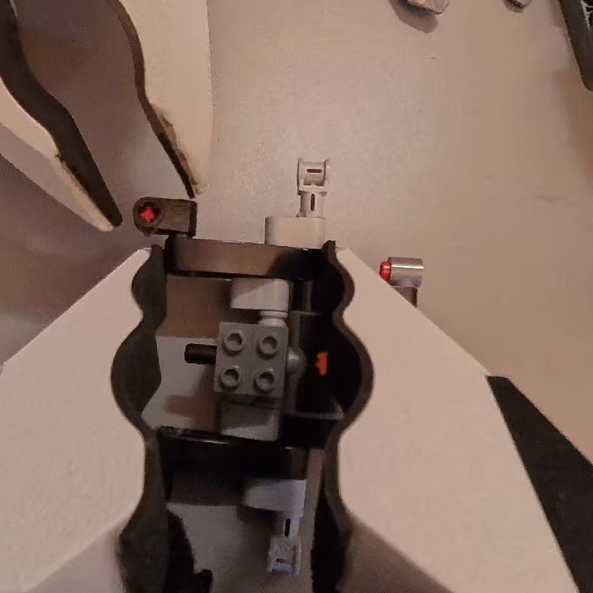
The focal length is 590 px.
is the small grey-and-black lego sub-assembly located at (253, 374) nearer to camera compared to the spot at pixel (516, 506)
No
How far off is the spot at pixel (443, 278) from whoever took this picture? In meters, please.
It's 0.176 m away.
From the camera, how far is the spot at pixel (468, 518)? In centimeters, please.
I'd say 7.3 cm.
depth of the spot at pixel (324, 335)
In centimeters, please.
Depth: 13.7 cm.
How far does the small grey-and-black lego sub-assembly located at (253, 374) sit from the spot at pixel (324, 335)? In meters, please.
It comes to 0.019 m.
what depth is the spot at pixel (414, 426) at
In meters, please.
0.085 m, roughly.
